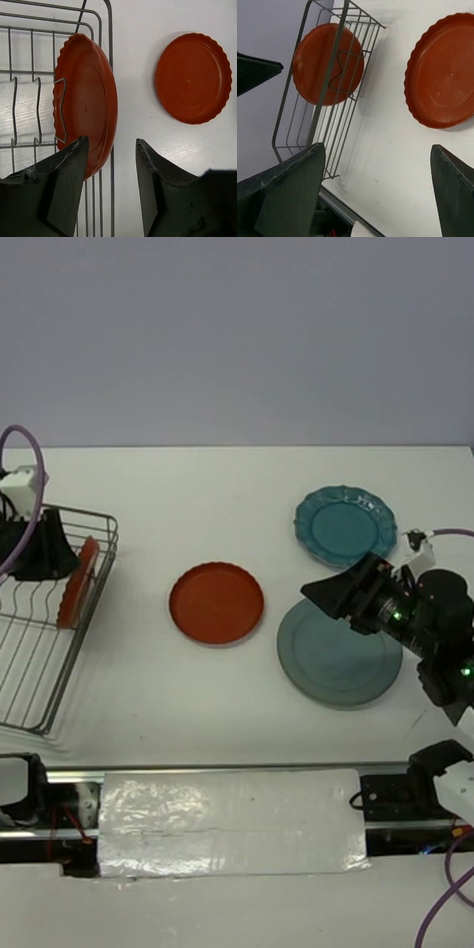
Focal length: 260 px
**The point at (258, 166) — depth?
1: 133.5 centimetres
2: 82.6 centimetres**
2

**In this picture, how far from the camera is the point at (350, 212)?
1: 32.0 centimetres
2: 56.6 centimetres**
2

**Which is closer: the point at (346, 126), the point at (400, 109)?
1: the point at (346, 126)
2: the point at (400, 109)**
2

**Depth comparison between the point at (315, 152) and the point at (346, 24): which is farther?
1: the point at (346, 24)
2: the point at (315, 152)**
1

**How distant is the point at (346, 24) from the point at (346, 126)?
1: 51.8 centimetres
2: 28.9 centimetres
3: 16.1 centimetres
4: 93.0 centimetres**
2

**Range to the point at (297, 77)?
1: 28.7 centimetres
2: 84.0 centimetres
3: 16.8 centimetres
4: 49.1 centimetres**
4

**How far would I have to move to get from the point at (315, 152) to the point at (350, 212) in a straight line?
1: 12.2 centimetres
2: 47.3 centimetres
3: 24.0 centimetres
4: 6.2 centimetres**
2

